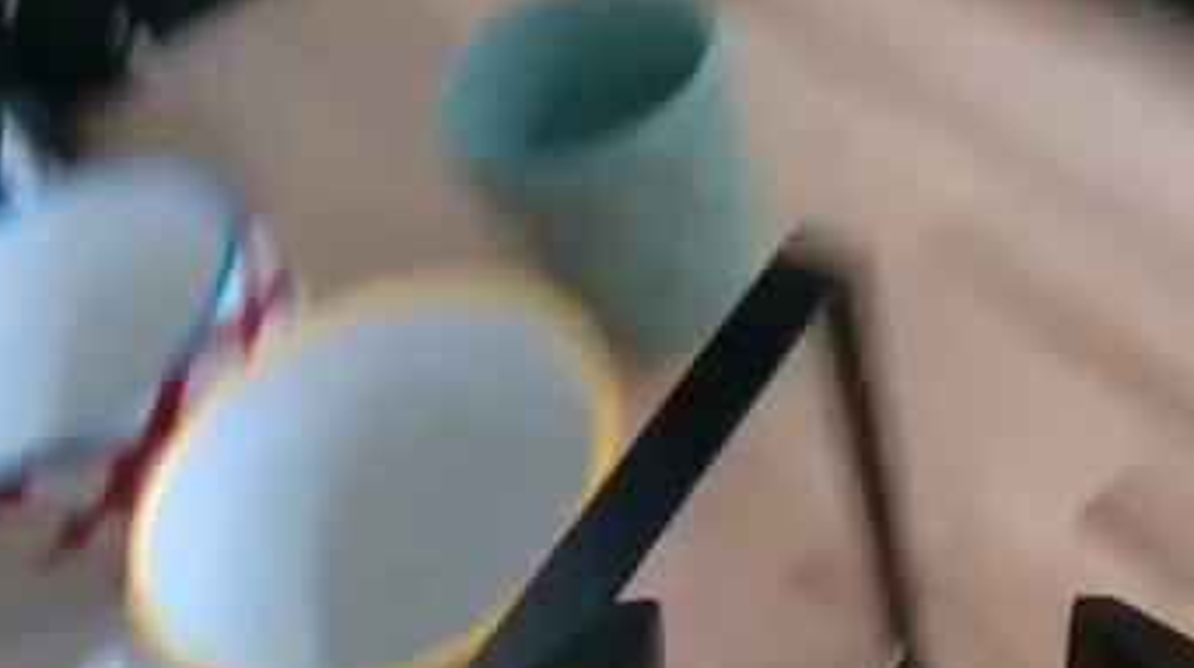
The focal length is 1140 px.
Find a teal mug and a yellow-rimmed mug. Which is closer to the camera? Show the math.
Teal mug: at (582, 99), depth ≈ 38.5 cm
Yellow-rimmed mug: at (379, 470), depth ≈ 19.2 cm
Comparison: 19.2 < 38.5
Answer: yellow-rimmed mug
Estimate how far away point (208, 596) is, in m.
0.182
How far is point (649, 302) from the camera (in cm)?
36.7
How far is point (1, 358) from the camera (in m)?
0.231
